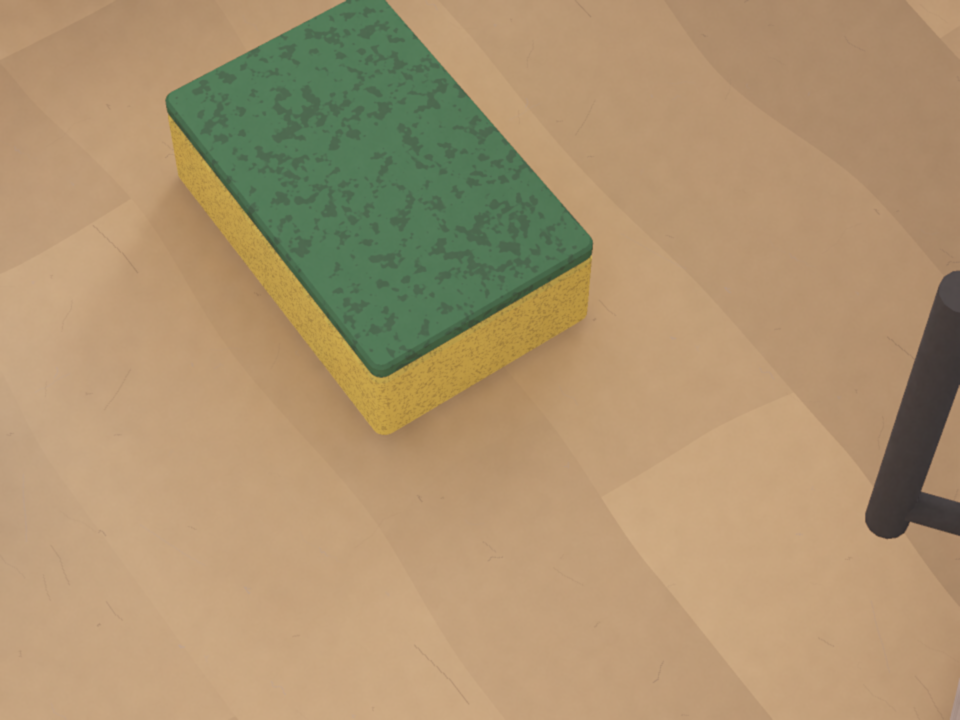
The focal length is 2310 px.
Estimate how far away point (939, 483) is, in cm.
63.3
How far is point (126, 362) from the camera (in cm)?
65.1
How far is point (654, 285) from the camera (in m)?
0.67
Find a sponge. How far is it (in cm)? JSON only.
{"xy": [380, 209], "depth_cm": 63.3}
